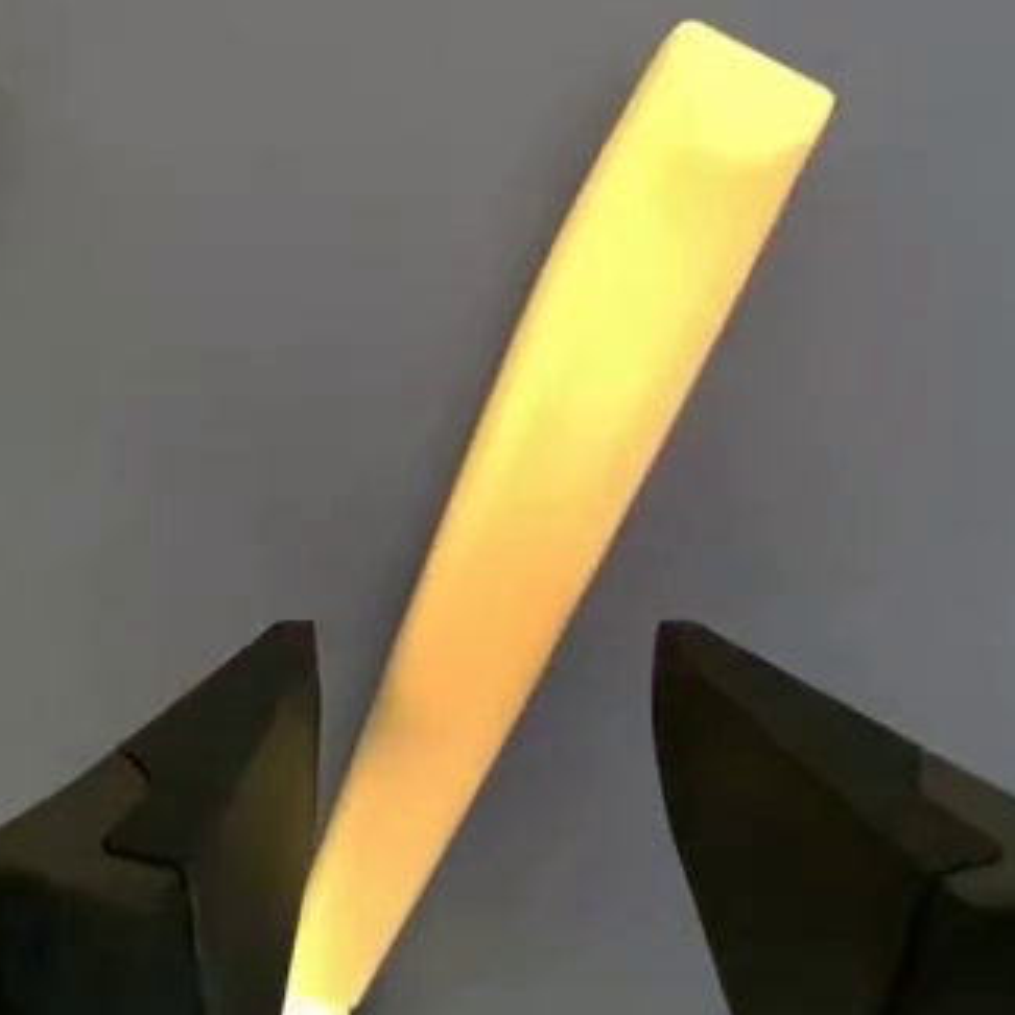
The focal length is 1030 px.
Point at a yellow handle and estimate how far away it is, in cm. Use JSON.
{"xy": [574, 477], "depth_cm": 11.2}
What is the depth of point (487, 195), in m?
0.12
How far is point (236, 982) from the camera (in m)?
0.07
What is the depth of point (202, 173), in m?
0.11
